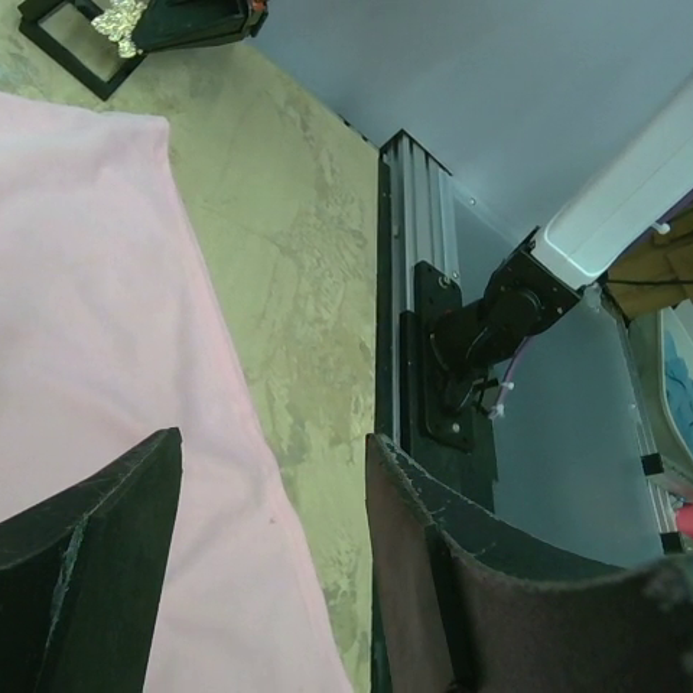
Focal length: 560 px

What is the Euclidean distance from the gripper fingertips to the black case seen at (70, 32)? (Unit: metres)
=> It's 0.392 meters.
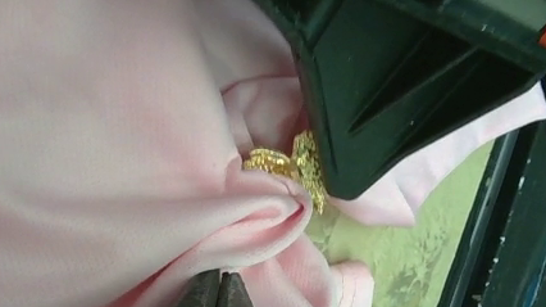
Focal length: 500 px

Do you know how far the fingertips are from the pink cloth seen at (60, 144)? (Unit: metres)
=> About 0.060 meters.
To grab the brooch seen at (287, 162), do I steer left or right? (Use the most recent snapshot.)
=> Going by the photo, right.
